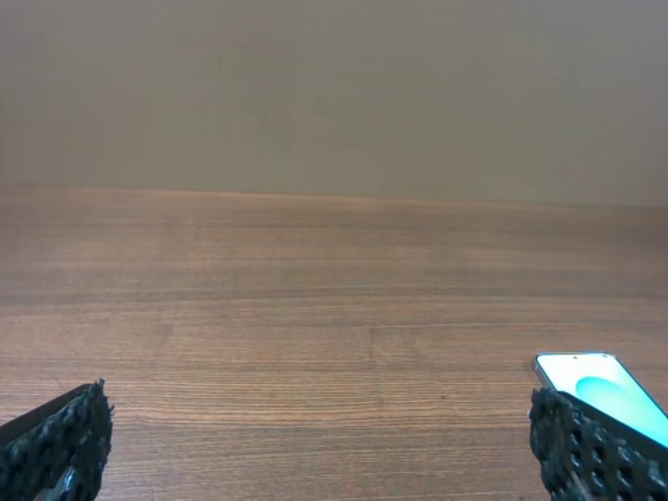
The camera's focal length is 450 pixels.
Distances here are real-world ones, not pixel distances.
the point at 650,174 to the point at 658,369 straight line: 40.5 cm
depth to the point at 397,42: 54.5 cm
depth reading for the point at 199,146: 59.5 cm
